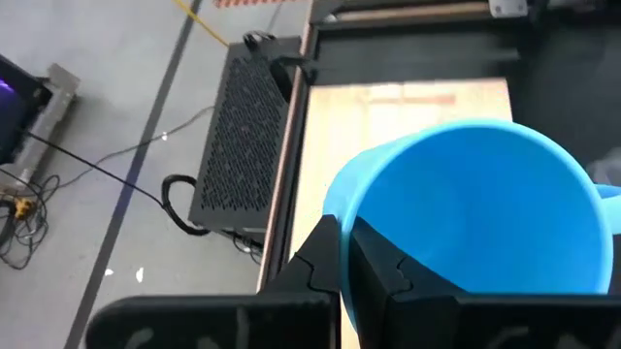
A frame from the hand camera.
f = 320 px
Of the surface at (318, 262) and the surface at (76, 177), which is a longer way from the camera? The surface at (76, 177)
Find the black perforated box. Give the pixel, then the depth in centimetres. (243, 136), 83.6 centimeters
